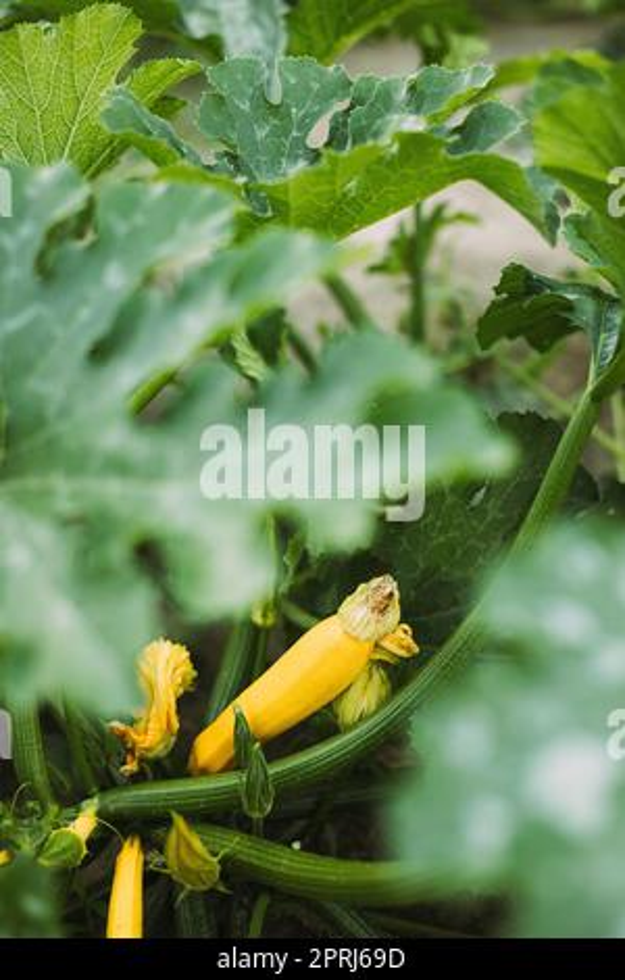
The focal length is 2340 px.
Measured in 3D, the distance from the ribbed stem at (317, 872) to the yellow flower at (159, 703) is 0.15 m.
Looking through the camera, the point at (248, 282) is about 1.23 m away.
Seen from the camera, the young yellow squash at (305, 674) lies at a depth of 1.50 m.
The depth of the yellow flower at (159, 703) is 1.50 m.
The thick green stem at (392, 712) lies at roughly 1.50 m from the camera.
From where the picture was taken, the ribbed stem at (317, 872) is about 1.46 m away.
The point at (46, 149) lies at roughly 1.61 m from the camera.
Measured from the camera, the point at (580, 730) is 1.12 m away.
